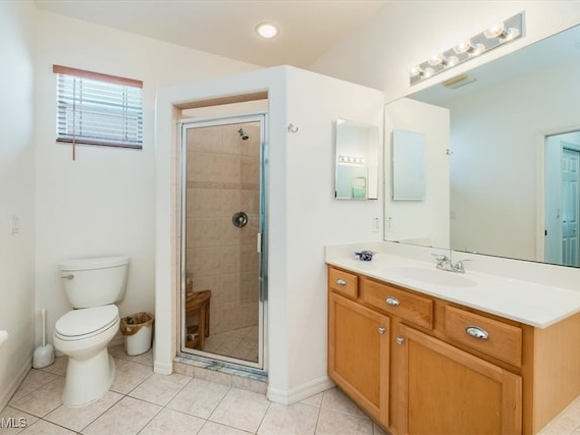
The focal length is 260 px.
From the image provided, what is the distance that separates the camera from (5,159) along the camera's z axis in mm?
1575

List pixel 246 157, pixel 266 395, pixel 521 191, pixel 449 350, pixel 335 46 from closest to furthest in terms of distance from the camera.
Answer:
pixel 449 350
pixel 521 191
pixel 266 395
pixel 246 157
pixel 335 46

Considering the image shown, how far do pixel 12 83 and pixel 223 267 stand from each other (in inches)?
74.9

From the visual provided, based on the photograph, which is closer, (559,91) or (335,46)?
(559,91)

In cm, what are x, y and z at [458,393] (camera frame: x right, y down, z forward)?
(64, 68, 104)

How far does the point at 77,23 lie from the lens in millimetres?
2073

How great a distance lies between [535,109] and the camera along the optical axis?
4.28 ft

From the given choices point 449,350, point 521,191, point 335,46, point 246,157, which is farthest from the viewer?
point 335,46

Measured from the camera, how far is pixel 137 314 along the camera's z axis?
7.49 ft

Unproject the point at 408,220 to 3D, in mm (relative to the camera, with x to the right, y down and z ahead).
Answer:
(830, 21, 1899)

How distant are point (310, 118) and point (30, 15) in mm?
2195

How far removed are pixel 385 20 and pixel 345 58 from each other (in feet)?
1.45

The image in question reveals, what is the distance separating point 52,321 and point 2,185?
1151 millimetres

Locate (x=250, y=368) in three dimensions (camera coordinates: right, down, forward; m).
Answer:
(-0.28, 1.04, 1.81)

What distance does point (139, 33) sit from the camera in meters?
2.25

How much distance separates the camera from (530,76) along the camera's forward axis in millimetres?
1311

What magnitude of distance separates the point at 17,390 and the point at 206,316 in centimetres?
123

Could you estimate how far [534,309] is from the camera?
93 centimetres

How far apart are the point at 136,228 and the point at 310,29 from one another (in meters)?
2.28

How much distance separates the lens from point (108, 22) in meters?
2.12

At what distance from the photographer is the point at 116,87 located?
2228 millimetres

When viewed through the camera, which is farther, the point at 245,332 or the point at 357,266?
the point at 245,332

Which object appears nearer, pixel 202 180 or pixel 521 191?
pixel 521 191
